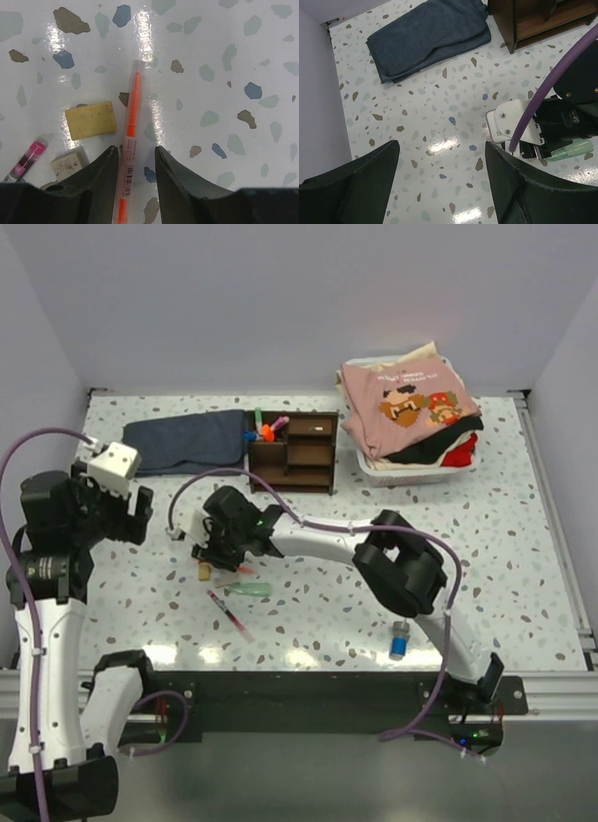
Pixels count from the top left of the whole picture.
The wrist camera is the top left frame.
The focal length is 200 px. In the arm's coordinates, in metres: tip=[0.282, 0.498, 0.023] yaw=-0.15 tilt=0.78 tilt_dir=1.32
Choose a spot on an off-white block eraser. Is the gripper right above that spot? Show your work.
Off-white block eraser: pixel (68, 162)
Spot straight below the gripper: (135, 148)
Error right in the image ≈ -0.047 m
Error up in the image ≈ -0.007 m
Image right, in the arm's axes = (cos(yaw), sin(yaw)) = (cos(-0.15), sin(-0.15)) = (0.989, -0.149)
Image up, in the arm's axes = (-sin(yaw), cos(yaw)) = (0.149, 0.989)
Move = error right * image right + error up * image up = -0.047 * (0.989, -0.149) + (-0.007) * (0.149, 0.989) = (-0.048, 0.000) m
New position = tip + move = (0.282, 0.498) + (-0.048, 0.000) = (0.234, 0.498) m
Length of the move = sqrt((-0.048)^2 + 0.000^2) = 0.048 m
Lined up (within 0.02 m)? 0.048 >= 0.02, so no
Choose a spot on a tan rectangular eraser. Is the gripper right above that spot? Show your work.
Tan rectangular eraser: pixel (91, 120)
Spot straight below the gripper: (135, 148)
Error right in the image ≈ -0.031 m
Error up in the image ≈ 0.023 m
Image right, in the arm's axes = (cos(yaw), sin(yaw)) = (cos(-0.15), sin(-0.15)) = (0.989, -0.149)
Image up, in the arm's axes = (-sin(yaw), cos(yaw)) = (0.149, 0.989)
Move = error right * image right + error up * image up = -0.031 * (0.989, -0.149) + 0.023 * (0.149, 0.989) = (-0.027, 0.027) m
New position = tip + move = (0.282, 0.498) + (-0.027, 0.027) = (0.255, 0.525) m
Length of the move = sqrt((-0.027)^2 + 0.027^2) = 0.038 m
Lined up (within 0.02 m)? 0.038 >= 0.02, so no
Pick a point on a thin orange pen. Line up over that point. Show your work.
Thin orange pen: pixel (133, 106)
Spot straight below the gripper: (135, 148)
Error right in the image ≈ -0.001 m
Error up in the image ≈ 0.031 m
Image right, in the arm's axes = (cos(yaw), sin(yaw)) = (cos(-0.15), sin(-0.15)) = (0.989, -0.149)
Image up, in the arm's axes = (-sin(yaw), cos(yaw)) = (0.149, 0.989)
Move = error right * image right + error up * image up = -0.001 * (0.989, -0.149) + 0.031 * (0.149, 0.989) = (0.004, 0.031) m
New position = tip + move = (0.282, 0.498) + (0.004, 0.031) = (0.286, 0.529) m
Length of the move = sqrt(0.004^2 + 0.031^2) = 0.031 m
Already lined up (within 0.02 m)? 0.031 >= 0.02, so no
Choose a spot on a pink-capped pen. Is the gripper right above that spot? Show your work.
Pink-capped pen: pixel (25, 161)
Spot straight below the gripper: (135, 148)
Error right in the image ≈ -0.080 m
Error up in the image ≈ -0.007 m
Image right, in the arm's axes = (cos(yaw), sin(yaw)) = (cos(-0.15), sin(-0.15)) = (0.989, -0.149)
Image up, in the arm's axes = (-sin(yaw), cos(yaw)) = (0.149, 0.989)
Move = error right * image right + error up * image up = -0.080 * (0.989, -0.149) + (-0.007) * (0.149, 0.989) = (-0.080, 0.005) m
New position = tip + move = (0.282, 0.498) + (-0.080, 0.005) = (0.202, 0.503) m
Length of the move = sqrt((-0.080)^2 + 0.005^2) = 0.080 m
Lined up (within 0.02 m)? 0.080 >= 0.02, so no
